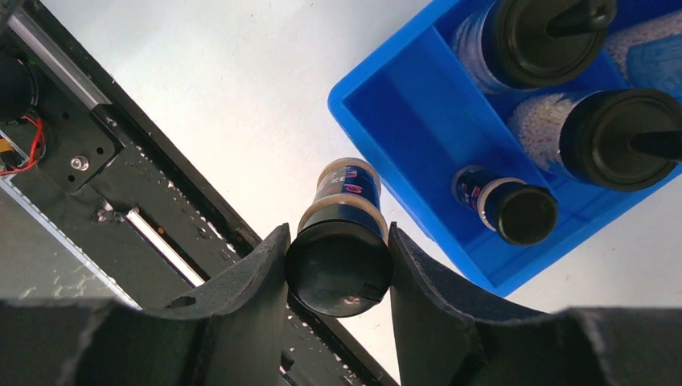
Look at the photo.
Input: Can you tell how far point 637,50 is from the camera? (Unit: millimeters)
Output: 246 millimeters
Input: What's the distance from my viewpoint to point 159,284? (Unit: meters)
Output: 0.347 meters
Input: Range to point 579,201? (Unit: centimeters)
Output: 27.1 centimeters
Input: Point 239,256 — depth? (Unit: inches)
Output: 13.5 inches
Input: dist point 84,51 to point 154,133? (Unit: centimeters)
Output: 9.0 centimeters
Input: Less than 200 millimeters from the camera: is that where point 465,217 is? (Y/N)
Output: N
